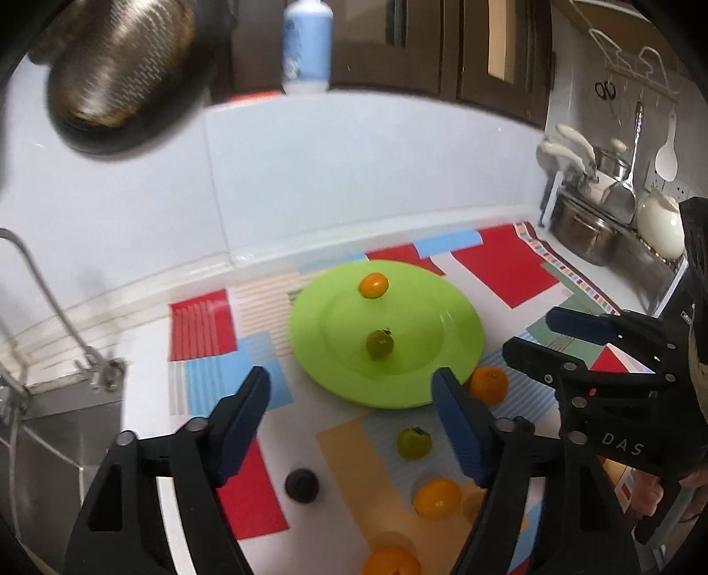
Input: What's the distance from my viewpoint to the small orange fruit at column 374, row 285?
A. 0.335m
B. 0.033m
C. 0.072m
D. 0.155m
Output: A
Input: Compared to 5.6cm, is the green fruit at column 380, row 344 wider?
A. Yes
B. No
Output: B
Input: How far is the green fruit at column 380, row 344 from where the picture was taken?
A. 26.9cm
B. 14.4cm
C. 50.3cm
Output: A
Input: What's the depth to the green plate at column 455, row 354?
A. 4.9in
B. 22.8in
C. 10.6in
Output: C
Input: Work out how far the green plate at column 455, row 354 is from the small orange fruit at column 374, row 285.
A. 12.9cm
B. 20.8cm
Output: A
